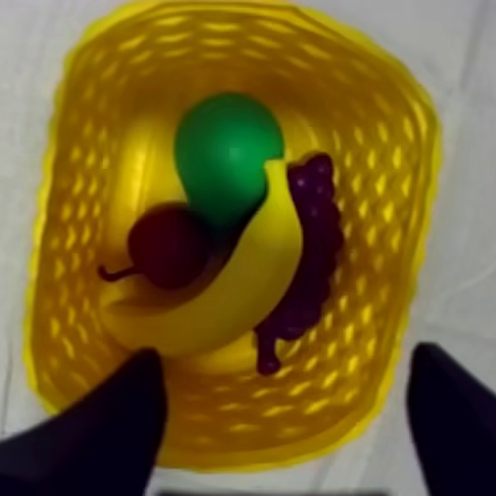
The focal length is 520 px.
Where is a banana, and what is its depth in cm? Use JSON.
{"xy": [193, 327], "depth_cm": 25.6}
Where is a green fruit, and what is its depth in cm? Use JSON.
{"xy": [230, 139], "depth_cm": 25.2}
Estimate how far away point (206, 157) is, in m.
0.26
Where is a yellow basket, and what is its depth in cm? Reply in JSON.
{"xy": [170, 52], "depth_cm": 23.8}
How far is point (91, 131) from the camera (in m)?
0.22
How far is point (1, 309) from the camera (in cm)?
28.1
